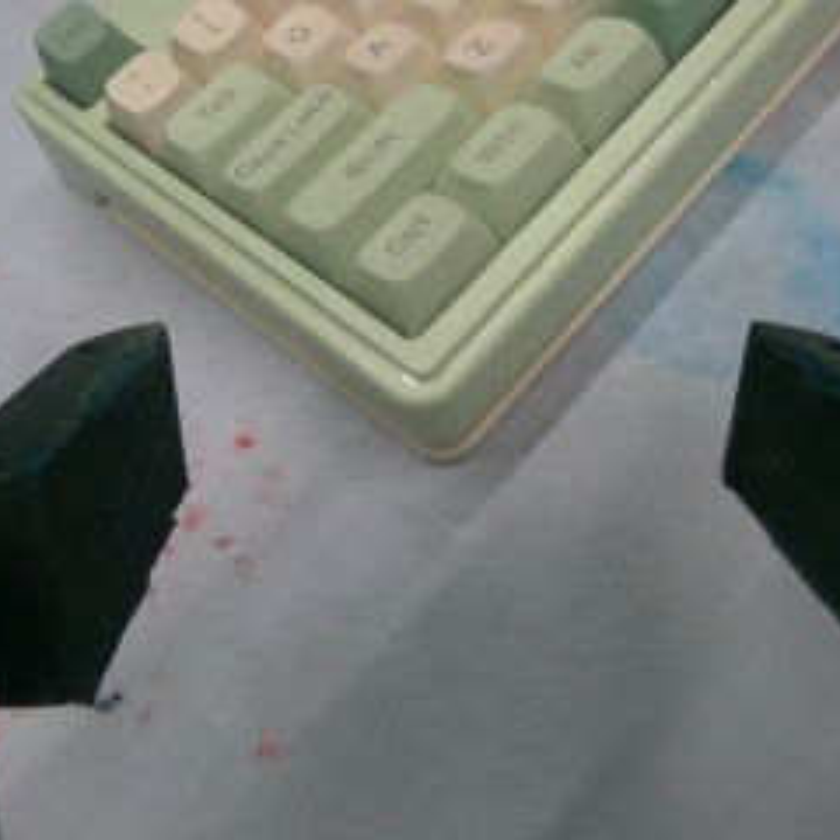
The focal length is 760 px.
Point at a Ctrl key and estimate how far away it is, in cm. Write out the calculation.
Location: (435, 246)
Edges: (370, 309), (464, 215)
Size in pixels = √((464 - 370)² + (309 - 215)²) = 133 px
Actual size ≈ 2.2 cm
Distance = focal length · actual size / size in pixels = 760 · 2.2 / 133 = 12.6 cm
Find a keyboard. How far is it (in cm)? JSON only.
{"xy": [407, 166], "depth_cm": 13.3}
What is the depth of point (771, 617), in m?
0.112
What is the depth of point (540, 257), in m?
0.126
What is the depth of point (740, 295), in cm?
13.6
